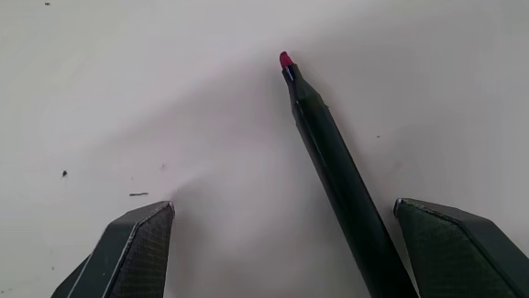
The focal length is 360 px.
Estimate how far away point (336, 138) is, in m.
0.099
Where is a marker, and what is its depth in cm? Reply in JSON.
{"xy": [354, 215], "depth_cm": 9.5}
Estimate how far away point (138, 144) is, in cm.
11.0
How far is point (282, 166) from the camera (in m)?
0.107
